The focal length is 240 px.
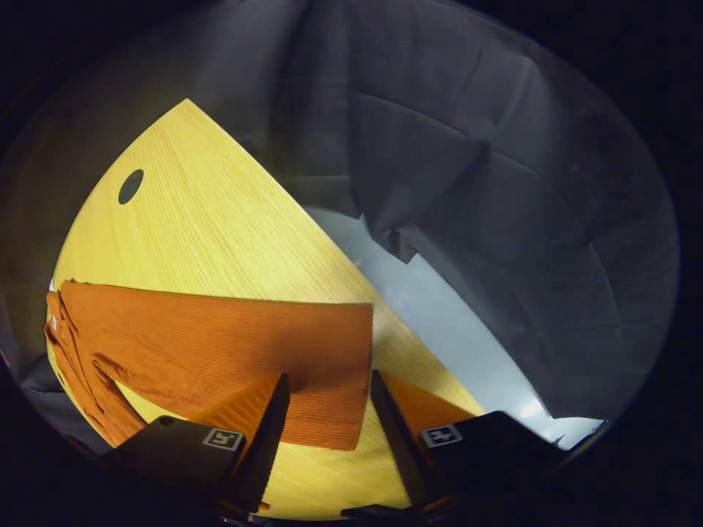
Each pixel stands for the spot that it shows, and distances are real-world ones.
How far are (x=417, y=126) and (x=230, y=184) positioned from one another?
1.293 ft

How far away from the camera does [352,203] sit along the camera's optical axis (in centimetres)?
81.9

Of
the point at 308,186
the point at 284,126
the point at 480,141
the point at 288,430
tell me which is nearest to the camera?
the point at 288,430

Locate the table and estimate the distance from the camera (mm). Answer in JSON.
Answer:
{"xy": [203, 219], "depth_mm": 178}

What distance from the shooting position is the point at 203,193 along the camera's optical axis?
0.18 meters

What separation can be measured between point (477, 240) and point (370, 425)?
624 mm

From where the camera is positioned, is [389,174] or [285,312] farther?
[389,174]

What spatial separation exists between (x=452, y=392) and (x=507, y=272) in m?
0.64

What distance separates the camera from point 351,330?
155 mm

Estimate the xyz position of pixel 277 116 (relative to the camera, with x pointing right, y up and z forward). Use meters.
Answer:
(-0.151, 0.366, 0.399)

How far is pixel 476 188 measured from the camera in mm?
451

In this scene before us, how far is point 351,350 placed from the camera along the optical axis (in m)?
0.15

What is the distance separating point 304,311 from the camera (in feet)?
0.53

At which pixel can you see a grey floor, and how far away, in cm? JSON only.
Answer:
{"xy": [445, 315], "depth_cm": 93.1}

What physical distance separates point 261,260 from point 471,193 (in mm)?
499

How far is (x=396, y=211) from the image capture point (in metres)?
0.72

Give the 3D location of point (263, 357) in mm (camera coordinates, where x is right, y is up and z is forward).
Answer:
(-63, -78, 151)

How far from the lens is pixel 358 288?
16.3cm

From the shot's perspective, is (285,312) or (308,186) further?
(308,186)
